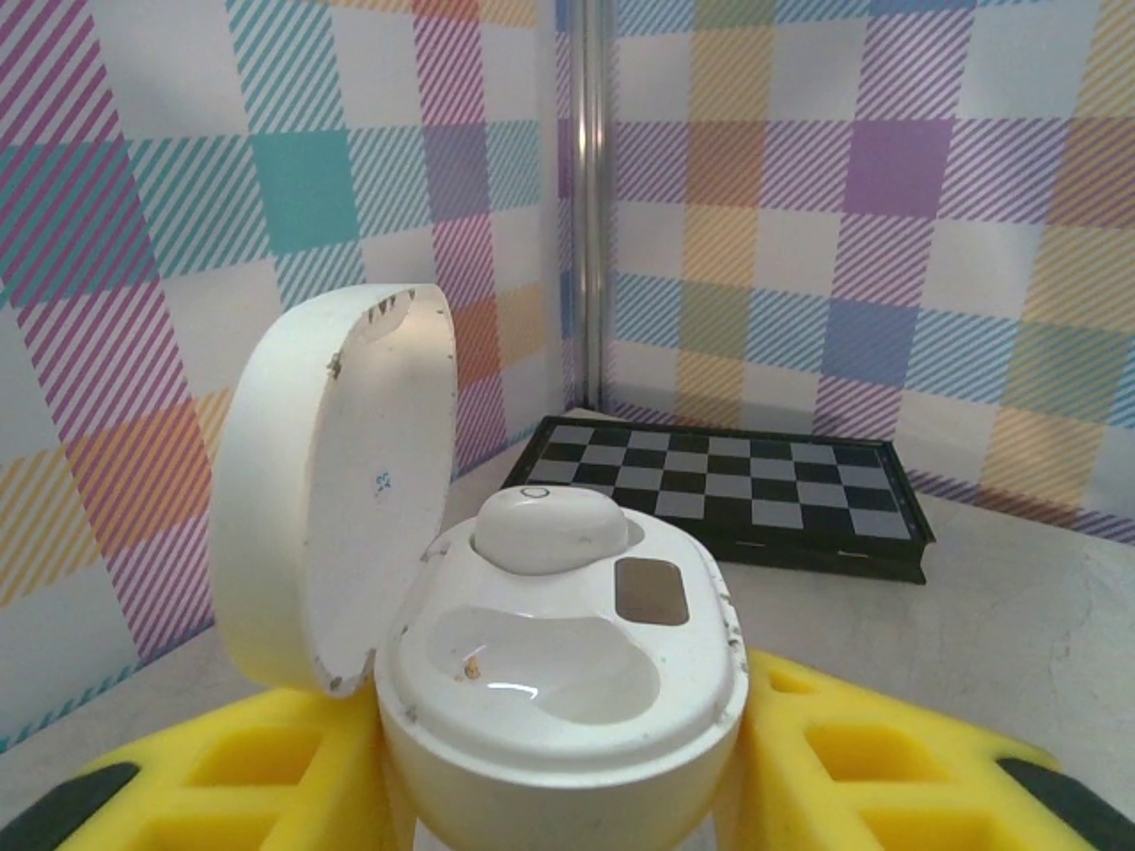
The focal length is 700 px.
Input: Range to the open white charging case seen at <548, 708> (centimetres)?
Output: I'd estimate 6.4 centimetres.
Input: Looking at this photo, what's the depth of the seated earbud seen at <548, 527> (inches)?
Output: I'd estimate 3.4 inches.
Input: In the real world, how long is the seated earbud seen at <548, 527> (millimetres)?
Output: Somewhere around 20 millimetres.
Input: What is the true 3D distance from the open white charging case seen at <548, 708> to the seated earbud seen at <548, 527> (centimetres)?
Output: 2.6 centimetres
